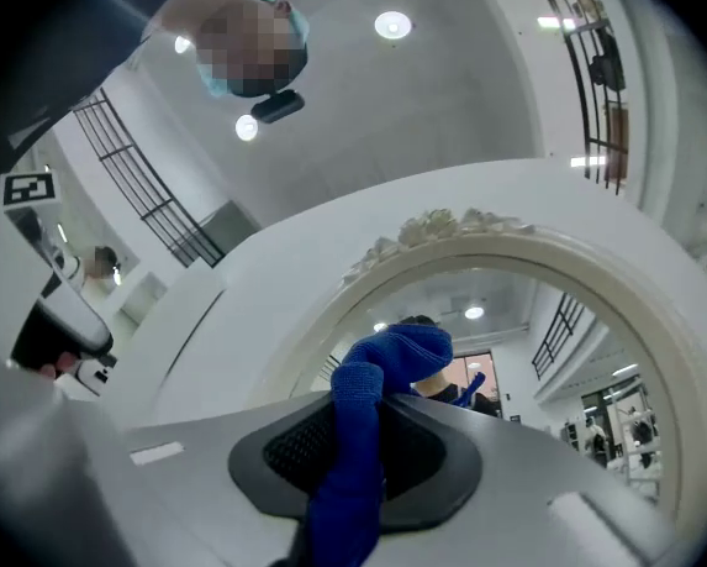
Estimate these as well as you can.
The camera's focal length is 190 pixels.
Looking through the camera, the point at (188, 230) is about 291 centimetres away.
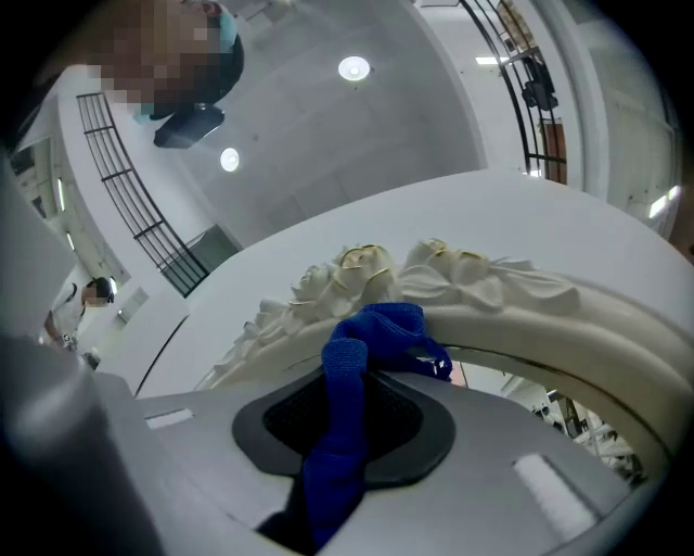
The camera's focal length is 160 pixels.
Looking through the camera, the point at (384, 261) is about 12 centimetres away.
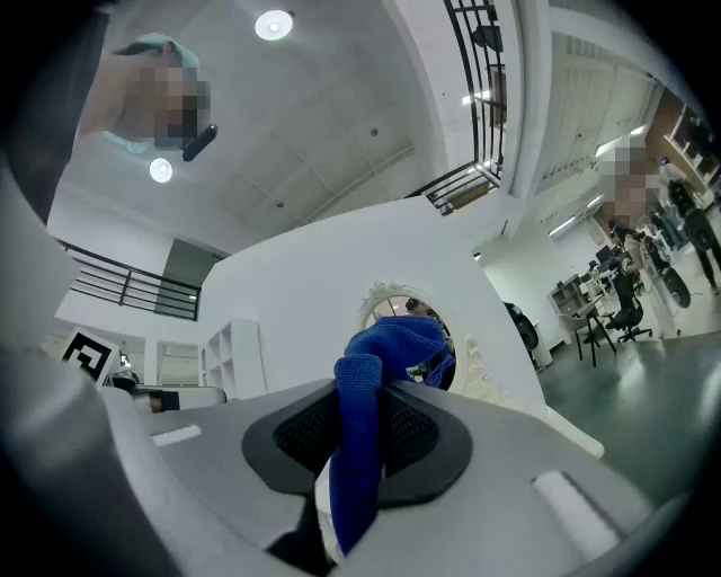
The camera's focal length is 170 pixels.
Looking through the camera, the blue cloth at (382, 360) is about 10 centimetres away.
